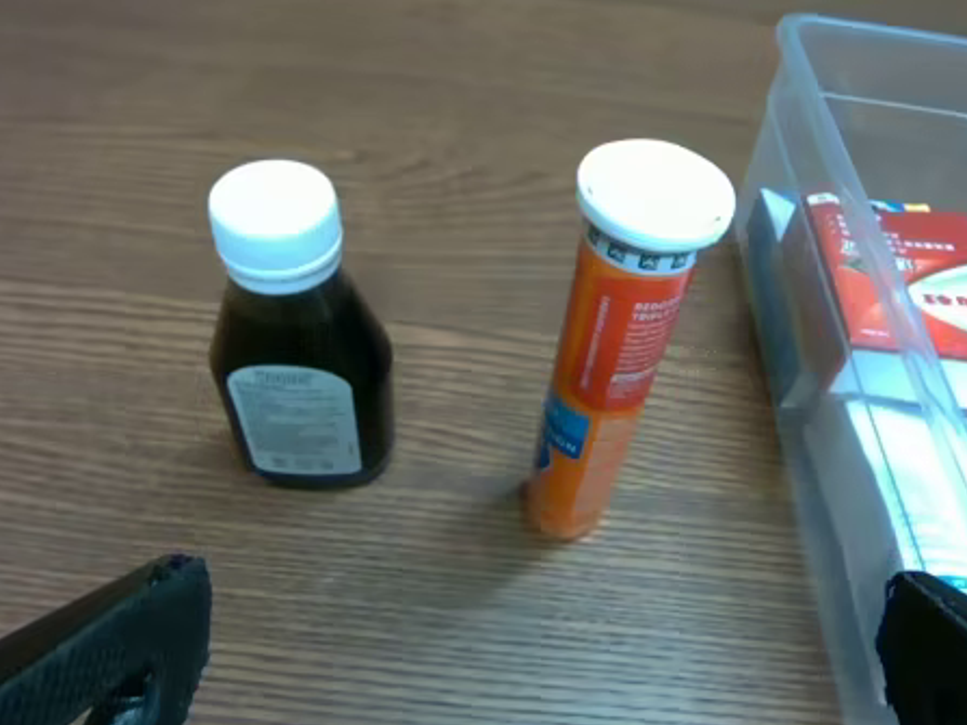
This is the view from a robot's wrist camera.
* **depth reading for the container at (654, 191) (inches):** 6
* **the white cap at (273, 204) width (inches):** 1
